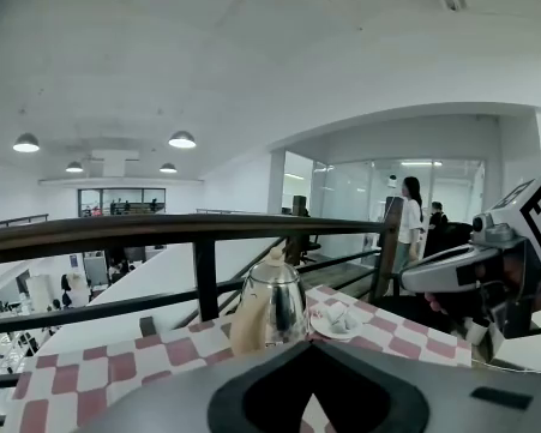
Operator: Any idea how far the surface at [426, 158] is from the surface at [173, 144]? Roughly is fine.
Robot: around 482 centimetres
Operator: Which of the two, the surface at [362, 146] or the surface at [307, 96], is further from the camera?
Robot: the surface at [362, 146]
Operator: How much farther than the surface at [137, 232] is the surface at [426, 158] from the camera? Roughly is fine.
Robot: around 209 centimetres
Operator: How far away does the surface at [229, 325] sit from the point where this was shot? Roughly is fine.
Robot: around 44 centimetres
